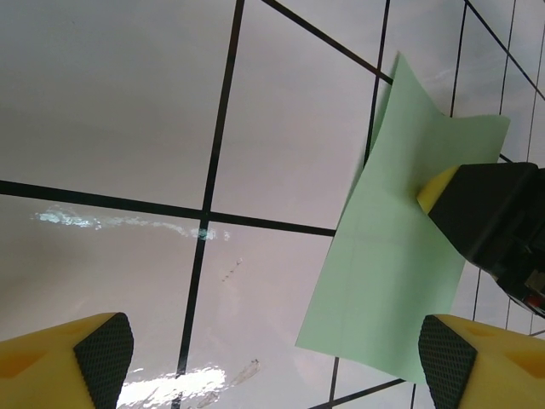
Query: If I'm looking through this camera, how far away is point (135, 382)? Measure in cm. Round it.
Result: 13 cm
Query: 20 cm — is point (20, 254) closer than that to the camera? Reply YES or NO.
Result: YES
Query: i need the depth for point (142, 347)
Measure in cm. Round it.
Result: 13 cm
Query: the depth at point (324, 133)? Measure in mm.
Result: 179 mm
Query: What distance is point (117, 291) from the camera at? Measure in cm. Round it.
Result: 12 cm
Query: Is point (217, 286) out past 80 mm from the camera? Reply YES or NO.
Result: YES
